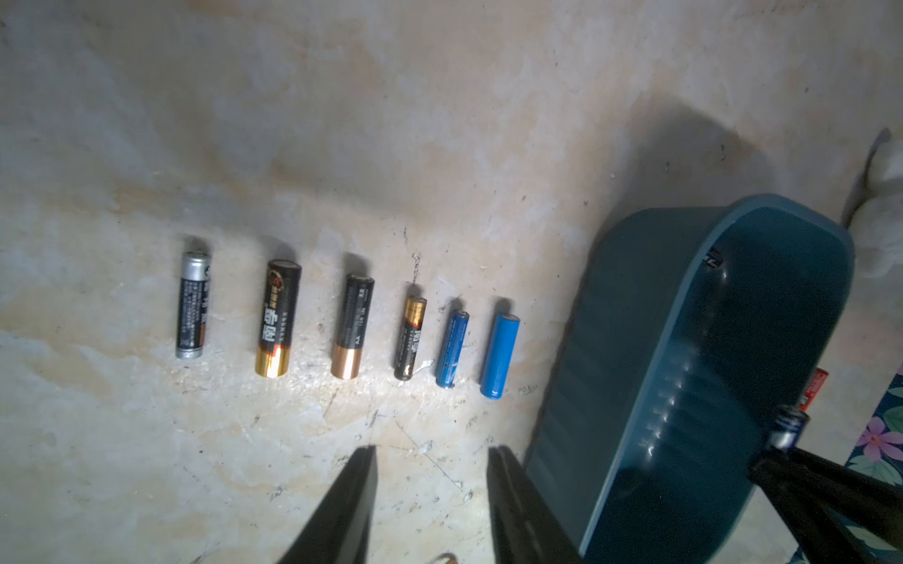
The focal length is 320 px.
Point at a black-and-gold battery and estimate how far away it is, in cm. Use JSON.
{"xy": [283, 273], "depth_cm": 13.4}
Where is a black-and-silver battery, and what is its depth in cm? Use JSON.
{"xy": [195, 261], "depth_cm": 12.6}
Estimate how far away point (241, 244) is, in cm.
13.7
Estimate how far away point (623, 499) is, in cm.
26.5
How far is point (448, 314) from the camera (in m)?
0.180
